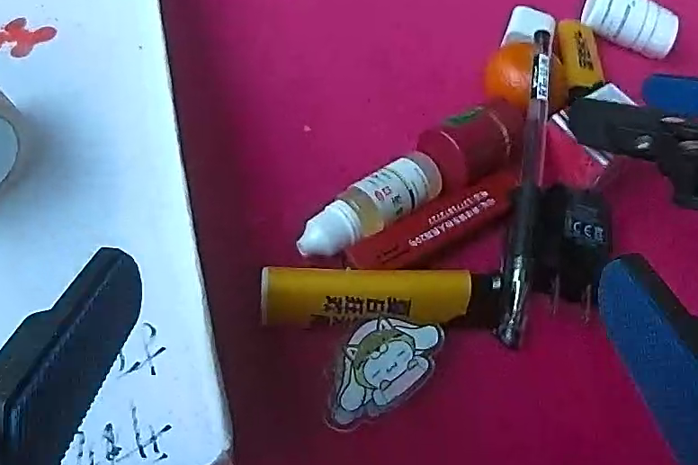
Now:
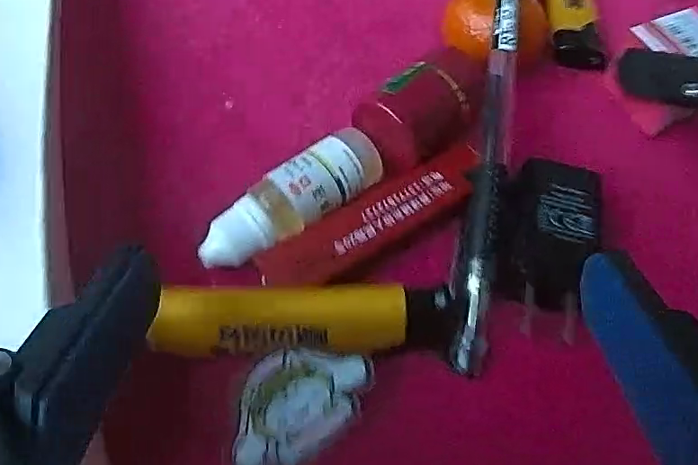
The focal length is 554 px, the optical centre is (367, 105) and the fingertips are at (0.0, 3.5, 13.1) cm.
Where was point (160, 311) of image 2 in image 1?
[266, 286]
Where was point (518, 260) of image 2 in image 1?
[549, 260]
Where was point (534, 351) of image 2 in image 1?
[561, 332]
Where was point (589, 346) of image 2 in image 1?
[601, 331]
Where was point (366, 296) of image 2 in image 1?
[440, 277]
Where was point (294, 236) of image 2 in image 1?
[376, 234]
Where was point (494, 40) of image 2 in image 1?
[532, 91]
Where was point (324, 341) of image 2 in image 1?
[408, 311]
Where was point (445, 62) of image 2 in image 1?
[495, 107]
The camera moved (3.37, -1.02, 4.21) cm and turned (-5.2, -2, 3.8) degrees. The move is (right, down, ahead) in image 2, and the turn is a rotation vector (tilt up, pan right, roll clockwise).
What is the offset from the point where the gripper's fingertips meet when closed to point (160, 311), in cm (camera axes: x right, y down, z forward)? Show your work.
Same point in image 1: (266, 286)
Lens distortion: too large to triangulate
Depth ≈ 12.5 cm
Right of the camera ≈ -5.2 cm
Down from the camera ≈ 5.2 cm
From the fingertips = (right, down, depth) - fingertips = (-5.2, 5.2, 12.5) - (0.0, 3.5, 13.1) = (-5.2, 1.7, -0.6) cm
Would the fingertips close on that exact spot? no
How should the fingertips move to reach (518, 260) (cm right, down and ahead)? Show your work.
Same point in image 1: (549, 260)
Lens distortion: large, but it has little effect on this depth
With the camera's turn undone = (549, 260) rotated by (5.2, 2, -3.8) degrees = (575, 196)
Parallax in y = 196 - 260 = -64 px
Pixels from centre = 196 - 105 = 91 px
Depth = (focal length * move down - pixels from centre * move ahead) / parallax = (554 * (-1.02) - 91 * 4.21) / (-64) = (-565.08 - 383.11) / (-64) = -948.19 / (-64) = 14.8 cm
Right of the camera ≈ 4.2 cm
Down from the camera ≈ 4.4 cm
From the fingertips = (right, down, depth) - fingertips = (4.2, 4.4, 14.8) - (0.0, 3.5, 13.1) = (4.2, 0.9, 1.7) cm
Would the fingertips close on that exact spot? maybe
